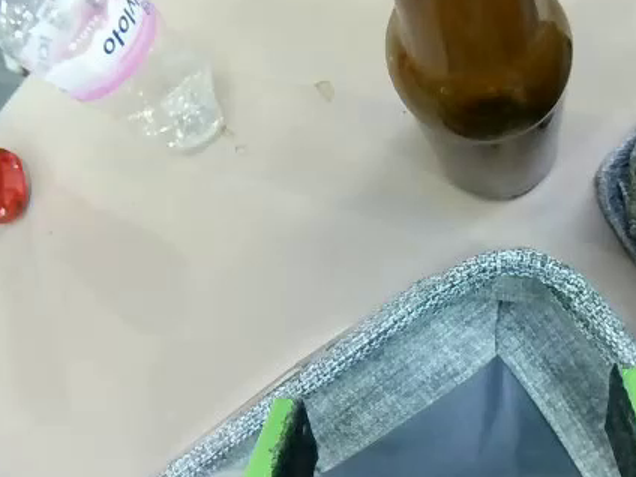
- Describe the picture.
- A gripper with green-tipped fingers is over a grey fabric bin on a pale table, with a clear plastic bottle, a brown bottle and a red object nearby.
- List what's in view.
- Grey fabric bin, brown bottle, clear plastic bottle, red object, part of another grey fabric item, table, gripper fingers.
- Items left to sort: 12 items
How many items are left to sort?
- There are 12 items left to sort.
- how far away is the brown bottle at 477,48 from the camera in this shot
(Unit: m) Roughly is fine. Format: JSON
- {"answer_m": 0.11}
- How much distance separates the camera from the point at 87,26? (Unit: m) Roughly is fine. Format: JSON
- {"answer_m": 0.19}
